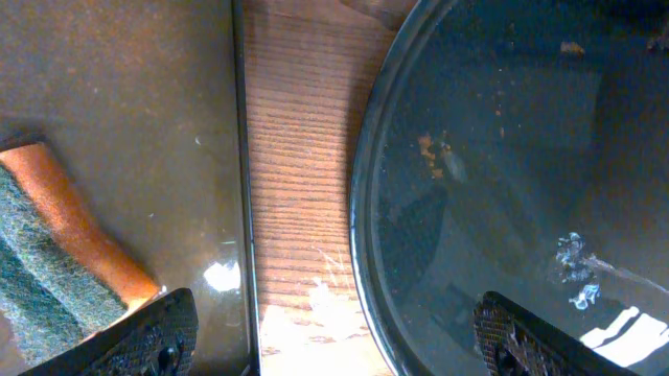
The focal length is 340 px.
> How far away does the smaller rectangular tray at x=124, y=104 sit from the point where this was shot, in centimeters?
16.6 cm.
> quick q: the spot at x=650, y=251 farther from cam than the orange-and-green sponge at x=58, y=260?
Yes.
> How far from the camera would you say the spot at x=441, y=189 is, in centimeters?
19.7 cm.
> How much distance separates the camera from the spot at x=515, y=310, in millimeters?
79 mm.
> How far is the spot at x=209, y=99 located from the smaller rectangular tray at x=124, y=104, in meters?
0.040 m.
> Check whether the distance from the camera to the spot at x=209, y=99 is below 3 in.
No.
